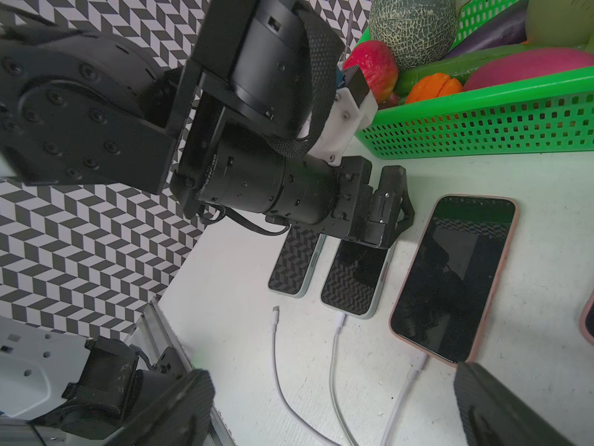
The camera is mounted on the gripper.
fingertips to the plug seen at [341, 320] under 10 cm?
no
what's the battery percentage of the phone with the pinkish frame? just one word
unknown
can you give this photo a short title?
robot arm over phones and charging cables
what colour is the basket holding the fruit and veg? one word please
green
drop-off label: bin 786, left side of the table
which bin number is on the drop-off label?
bin 786
